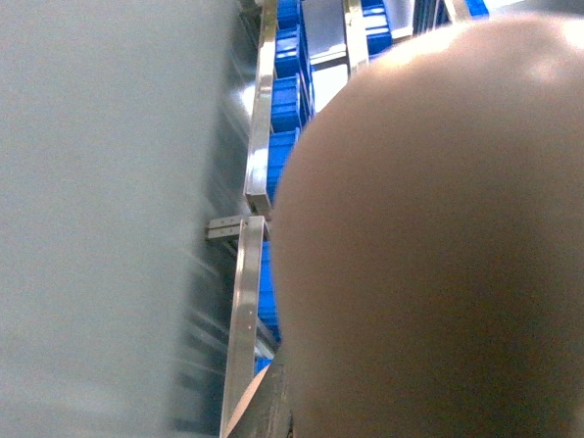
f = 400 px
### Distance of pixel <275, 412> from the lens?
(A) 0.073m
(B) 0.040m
(A)

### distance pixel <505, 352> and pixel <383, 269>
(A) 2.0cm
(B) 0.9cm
(A)

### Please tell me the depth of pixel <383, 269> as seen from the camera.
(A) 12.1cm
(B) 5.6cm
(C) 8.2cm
(B)

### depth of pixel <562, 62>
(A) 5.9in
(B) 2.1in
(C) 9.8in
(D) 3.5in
(B)

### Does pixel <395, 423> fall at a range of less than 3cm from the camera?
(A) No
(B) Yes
(A)

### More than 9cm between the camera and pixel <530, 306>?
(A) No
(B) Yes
(A)

